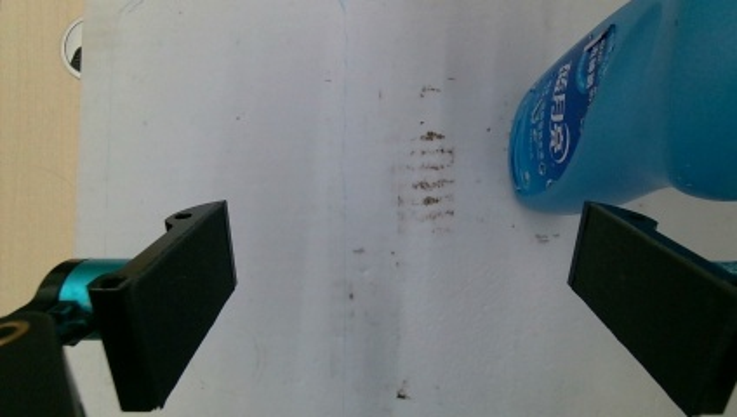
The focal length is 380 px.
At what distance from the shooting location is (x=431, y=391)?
0.836ft

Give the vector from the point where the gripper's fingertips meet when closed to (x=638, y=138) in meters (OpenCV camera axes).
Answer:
(0.083, -0.031, 0.016)

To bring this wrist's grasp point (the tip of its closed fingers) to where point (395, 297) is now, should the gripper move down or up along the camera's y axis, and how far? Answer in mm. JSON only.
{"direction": "down", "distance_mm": 56}

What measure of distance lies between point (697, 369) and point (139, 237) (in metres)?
0.307

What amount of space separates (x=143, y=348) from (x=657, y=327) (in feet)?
0.313

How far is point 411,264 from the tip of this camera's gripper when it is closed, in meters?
0.153

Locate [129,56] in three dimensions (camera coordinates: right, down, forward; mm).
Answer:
(-180, -114, 282)

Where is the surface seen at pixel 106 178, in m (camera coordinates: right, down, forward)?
(-0.194, -0.022, 0.279)

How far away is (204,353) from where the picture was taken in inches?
10.44

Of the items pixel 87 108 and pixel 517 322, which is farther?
pixel 87 108

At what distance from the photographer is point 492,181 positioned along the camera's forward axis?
0.852ft

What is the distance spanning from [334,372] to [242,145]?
0.571 feet

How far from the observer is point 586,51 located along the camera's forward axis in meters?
0.163

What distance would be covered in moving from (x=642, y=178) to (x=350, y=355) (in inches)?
7.90

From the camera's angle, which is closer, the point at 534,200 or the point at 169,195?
the point at 534,200

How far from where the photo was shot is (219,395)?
0.264 metres

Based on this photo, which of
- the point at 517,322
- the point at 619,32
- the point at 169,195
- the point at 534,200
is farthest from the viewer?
the point at 169,195

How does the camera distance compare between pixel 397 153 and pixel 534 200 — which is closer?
pixel 534 200

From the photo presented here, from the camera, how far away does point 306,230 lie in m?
0.266

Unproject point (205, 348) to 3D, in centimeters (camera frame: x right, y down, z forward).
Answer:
(-11.4, 10.0, 26.5)

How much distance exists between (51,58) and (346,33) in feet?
0.814

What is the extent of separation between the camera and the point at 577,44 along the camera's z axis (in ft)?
0.591

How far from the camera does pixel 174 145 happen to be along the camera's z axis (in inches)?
10.89

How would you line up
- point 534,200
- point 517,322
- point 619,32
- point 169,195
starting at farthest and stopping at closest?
point 169,195, point 517,322, point 534,200, point 619,32

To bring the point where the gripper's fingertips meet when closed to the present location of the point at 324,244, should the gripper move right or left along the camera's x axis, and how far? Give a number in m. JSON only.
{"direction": "left", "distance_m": 0.041}

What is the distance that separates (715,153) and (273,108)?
0.242 meters

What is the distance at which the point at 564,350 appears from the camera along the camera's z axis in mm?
251
